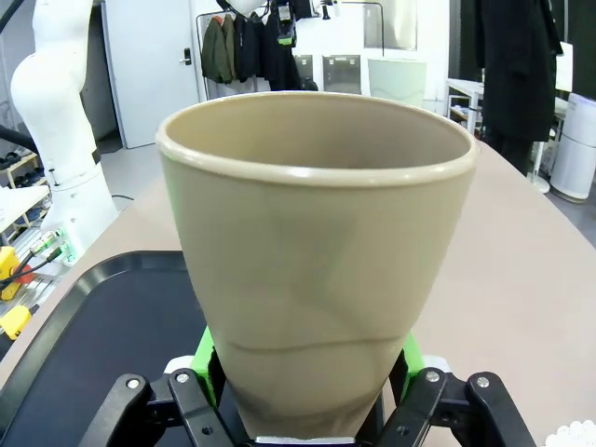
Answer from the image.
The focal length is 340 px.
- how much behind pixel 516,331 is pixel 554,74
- Approx. 3.7 feet
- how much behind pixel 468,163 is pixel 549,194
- Approx. 7.2 feet
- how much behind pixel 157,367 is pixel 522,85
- Approx. 3.9 feet
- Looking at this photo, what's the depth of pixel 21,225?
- Approx. 6.2 feet
